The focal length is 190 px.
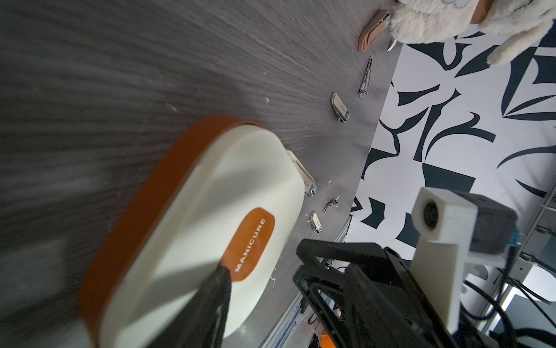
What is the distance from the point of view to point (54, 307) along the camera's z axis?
6.5cm

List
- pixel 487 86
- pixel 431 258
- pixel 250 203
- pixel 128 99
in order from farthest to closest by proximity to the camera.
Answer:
pixel 487 86, pixel 431 258, pixel 250 203, pixel 128 99

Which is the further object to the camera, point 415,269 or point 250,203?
point 415,269

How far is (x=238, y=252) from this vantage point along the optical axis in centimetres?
9.3

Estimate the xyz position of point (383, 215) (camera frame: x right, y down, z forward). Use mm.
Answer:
(361, 159, 694)

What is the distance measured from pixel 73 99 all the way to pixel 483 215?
198mm

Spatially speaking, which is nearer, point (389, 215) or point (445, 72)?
point (445, 72)

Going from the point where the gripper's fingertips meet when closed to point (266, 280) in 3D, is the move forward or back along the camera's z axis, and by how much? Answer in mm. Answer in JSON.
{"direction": "forward", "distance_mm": 35}

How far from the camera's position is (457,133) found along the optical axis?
567mm

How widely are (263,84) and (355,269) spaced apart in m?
0.10

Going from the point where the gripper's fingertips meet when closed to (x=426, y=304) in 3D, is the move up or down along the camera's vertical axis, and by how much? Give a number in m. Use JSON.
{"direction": "down", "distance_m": 0.044}

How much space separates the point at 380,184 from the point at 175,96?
0.73 metres

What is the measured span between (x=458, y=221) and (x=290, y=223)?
0.11m

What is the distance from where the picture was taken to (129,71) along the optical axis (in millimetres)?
62

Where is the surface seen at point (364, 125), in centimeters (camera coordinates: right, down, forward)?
(18.6, -8.9, 43.9)

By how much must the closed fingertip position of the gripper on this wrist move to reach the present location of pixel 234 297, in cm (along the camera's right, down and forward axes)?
(-2.5, 1.3, 0.7)

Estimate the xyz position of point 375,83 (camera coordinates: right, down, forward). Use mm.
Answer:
(185, -159, 388)

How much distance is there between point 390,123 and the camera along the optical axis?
652 mm

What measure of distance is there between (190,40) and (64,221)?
7.1 cm

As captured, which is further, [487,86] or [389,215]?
[389,215]

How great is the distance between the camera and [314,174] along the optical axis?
0.25m

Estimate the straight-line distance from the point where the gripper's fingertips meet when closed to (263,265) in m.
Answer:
0.03

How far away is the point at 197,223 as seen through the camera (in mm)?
67

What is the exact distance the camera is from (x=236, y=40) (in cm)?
9.2

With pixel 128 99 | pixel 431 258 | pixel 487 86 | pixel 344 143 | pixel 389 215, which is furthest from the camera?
pixel 389 215

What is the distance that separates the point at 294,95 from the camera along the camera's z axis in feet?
0.50

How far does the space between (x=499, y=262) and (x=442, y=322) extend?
52 mm
